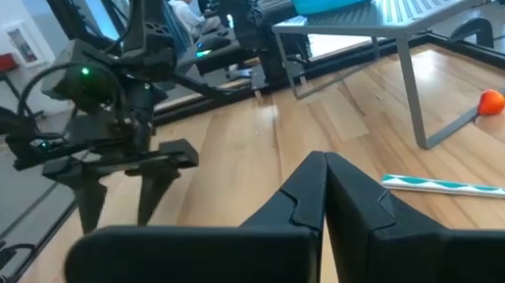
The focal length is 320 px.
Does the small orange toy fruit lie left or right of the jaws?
right
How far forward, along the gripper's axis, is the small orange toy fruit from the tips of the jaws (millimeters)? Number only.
285
